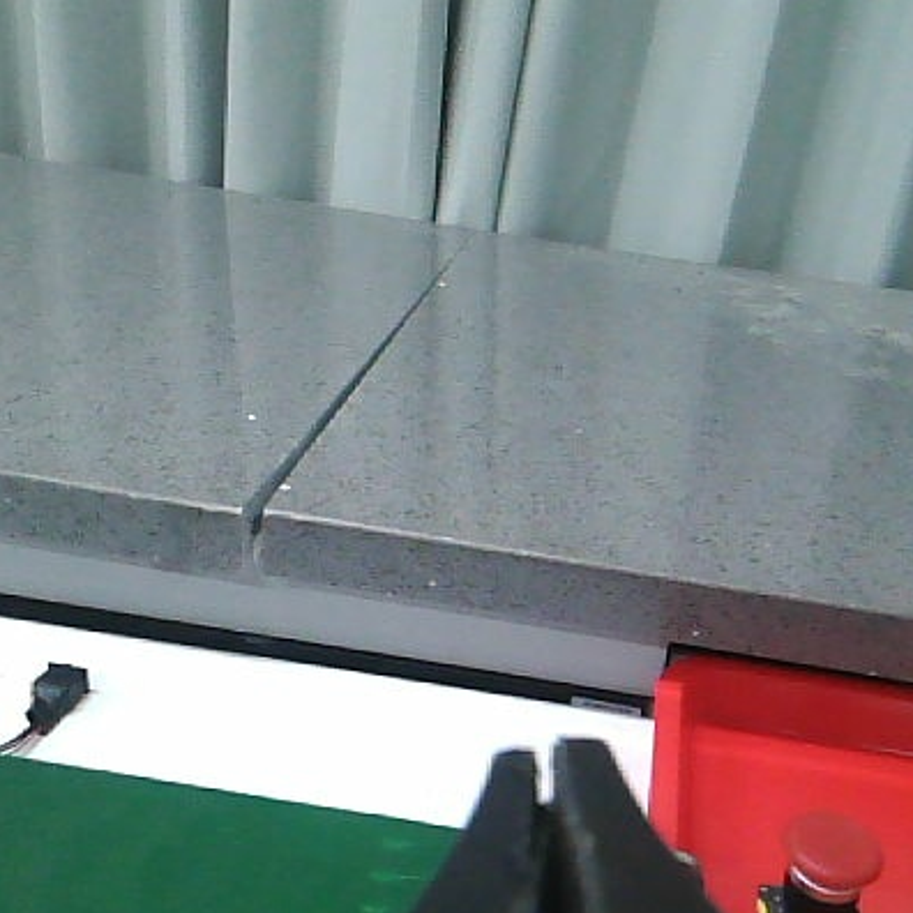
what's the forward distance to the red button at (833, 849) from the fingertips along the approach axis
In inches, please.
10 in.
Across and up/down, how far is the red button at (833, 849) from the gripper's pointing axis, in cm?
Right by 11 cm and down by 20 cm.
